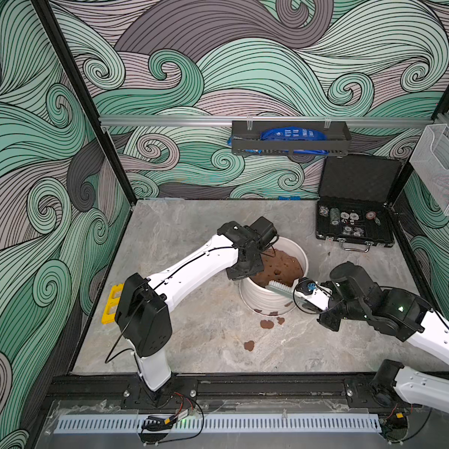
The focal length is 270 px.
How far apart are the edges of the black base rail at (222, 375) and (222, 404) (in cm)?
6.8
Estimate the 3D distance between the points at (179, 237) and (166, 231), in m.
0.07
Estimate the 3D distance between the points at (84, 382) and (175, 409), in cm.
28.7
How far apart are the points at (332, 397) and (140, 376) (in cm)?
50.8
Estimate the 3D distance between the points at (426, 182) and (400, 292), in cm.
56.9
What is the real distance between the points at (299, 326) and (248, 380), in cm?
22.1
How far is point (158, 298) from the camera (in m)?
0.45
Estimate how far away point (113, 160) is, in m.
1.07
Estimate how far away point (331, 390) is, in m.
0.76
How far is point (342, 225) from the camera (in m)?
1.12
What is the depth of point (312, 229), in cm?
112.7
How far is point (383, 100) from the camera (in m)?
0.94
